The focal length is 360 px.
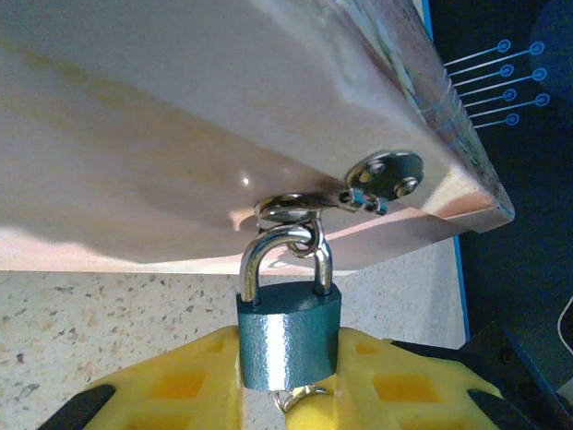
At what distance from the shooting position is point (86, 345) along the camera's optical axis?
14.1cm

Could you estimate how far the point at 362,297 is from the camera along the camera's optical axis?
318mm

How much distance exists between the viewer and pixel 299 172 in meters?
0.06

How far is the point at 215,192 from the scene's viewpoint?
7.0 centimetres

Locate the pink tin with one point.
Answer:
(175, 107)

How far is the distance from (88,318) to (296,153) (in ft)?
0.42

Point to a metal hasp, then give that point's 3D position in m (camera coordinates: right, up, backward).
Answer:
[387,173], at (0.017, 0.007, -0.061)

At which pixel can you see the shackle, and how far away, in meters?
(253, 259), 0.076 meters

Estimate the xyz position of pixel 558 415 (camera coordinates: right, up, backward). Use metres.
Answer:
(0.091, -0.067, -0.119)

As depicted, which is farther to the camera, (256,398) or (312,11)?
(256,398)

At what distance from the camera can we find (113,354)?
0.15m

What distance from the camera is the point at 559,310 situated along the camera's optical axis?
1.762 feet

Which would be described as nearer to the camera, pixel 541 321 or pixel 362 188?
pixel 362 188

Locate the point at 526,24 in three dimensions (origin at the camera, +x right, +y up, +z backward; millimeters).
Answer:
(350, 277, -521)

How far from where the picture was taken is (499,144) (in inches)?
22.05

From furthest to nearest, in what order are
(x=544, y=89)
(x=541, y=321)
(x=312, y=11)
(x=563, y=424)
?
(x=541, y=321) > (x=544, y=89) > (x=563, y=424) > (x=312, y=11)

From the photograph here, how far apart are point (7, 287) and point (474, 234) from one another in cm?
62.3

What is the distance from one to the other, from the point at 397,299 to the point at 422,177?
33.8 centimetres

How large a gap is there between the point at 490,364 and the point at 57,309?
17.2 cm

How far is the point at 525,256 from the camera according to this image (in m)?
0.56

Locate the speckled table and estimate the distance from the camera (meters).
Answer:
(65, 311), 0.136 meters
